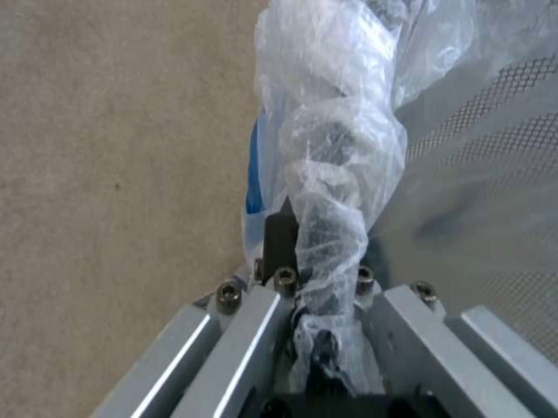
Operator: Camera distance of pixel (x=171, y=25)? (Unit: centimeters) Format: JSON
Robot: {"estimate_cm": 44.8}
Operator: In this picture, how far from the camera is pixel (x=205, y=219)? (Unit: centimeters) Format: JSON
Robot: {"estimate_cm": 42.2}
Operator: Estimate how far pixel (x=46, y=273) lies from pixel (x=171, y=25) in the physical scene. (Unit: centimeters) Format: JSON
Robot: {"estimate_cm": 32.0}
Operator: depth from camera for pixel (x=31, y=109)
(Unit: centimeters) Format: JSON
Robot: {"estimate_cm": 37.2}
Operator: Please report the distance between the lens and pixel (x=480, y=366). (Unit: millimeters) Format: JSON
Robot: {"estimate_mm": 65}
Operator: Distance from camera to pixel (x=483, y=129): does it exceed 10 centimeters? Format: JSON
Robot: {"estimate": true}
